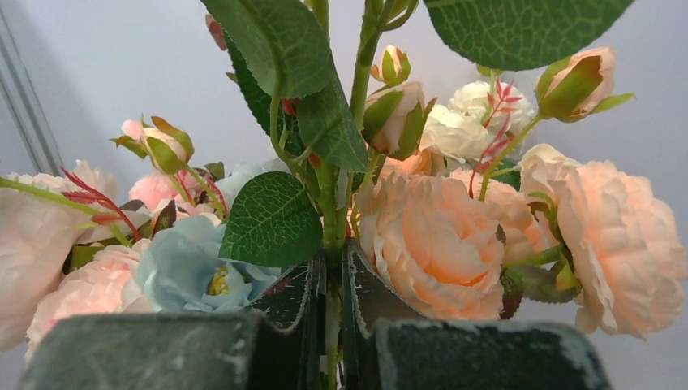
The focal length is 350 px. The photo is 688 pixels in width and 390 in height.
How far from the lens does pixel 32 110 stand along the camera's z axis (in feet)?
1.889

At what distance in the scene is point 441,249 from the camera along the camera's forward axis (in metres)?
0.125

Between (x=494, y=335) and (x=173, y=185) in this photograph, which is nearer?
(x=494, y=335)

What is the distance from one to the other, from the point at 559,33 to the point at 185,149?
0.194 meters

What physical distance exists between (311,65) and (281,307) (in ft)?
0.186

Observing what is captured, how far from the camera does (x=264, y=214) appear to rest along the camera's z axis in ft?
0.365

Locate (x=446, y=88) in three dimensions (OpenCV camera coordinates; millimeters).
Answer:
(96, -102, 328)

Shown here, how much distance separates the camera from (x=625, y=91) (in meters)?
0.276

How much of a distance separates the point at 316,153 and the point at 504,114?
0.748 feet

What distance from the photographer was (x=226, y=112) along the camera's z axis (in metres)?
0.451

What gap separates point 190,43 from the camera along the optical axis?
0.438 m

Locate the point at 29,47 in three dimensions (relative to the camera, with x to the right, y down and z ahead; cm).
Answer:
(-49.5, -23.5, 54.6)

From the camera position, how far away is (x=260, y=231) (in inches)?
4.31

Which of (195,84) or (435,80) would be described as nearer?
(435,80)

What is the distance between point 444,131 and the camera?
254 millimetres

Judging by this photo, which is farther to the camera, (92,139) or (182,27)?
(92,139)

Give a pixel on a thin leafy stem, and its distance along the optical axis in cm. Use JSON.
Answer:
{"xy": [333, 211], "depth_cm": 11.9}

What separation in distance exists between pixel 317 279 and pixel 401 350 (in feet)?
0.224
